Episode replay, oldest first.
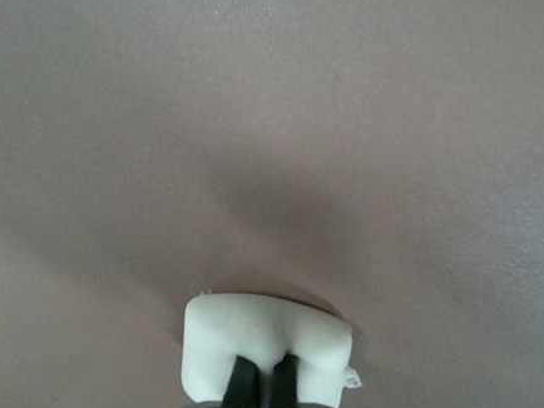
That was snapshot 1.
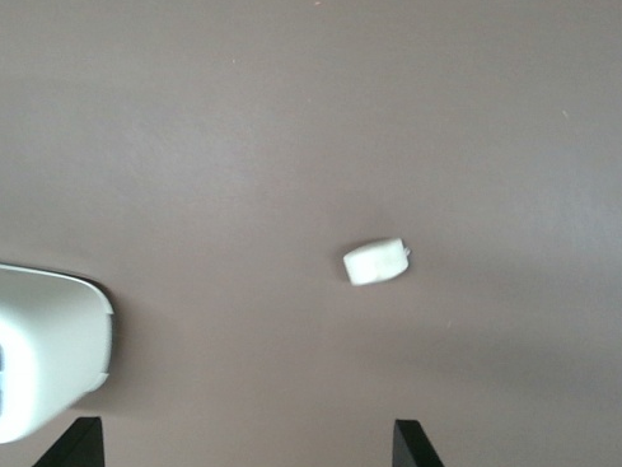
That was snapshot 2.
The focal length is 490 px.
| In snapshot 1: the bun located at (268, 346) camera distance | 151 mm. |
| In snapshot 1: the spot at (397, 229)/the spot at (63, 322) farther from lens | The spot at (63, 322). |
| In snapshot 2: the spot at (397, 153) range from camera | 518 mm. |
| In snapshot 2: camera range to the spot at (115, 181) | 529 mm. |
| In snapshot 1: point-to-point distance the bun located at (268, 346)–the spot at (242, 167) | 58 mm. |
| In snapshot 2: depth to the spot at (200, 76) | 519 mm. |
